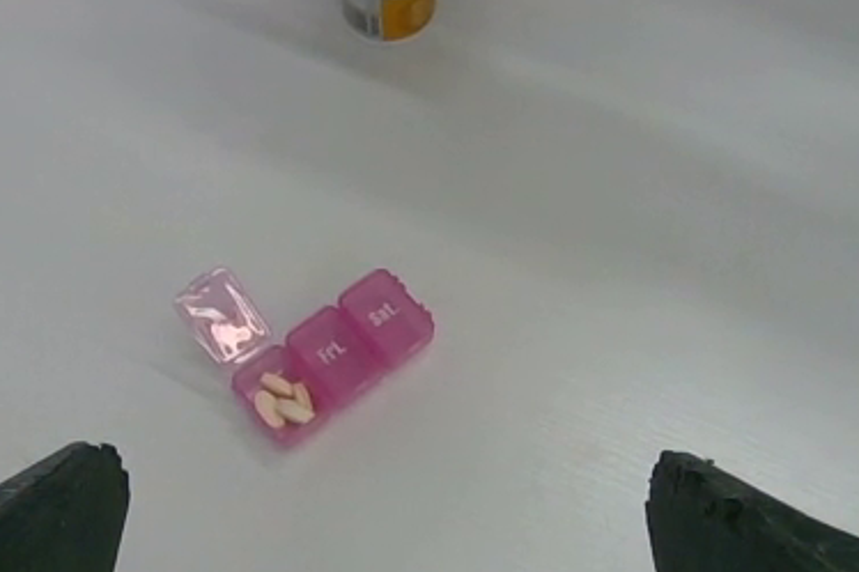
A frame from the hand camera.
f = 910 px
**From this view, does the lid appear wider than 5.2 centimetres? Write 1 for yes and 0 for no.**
0

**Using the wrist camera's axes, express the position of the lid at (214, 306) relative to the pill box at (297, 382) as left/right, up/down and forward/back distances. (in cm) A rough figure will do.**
3 centimetres left; 3 centimetres up; 1 centimetre back

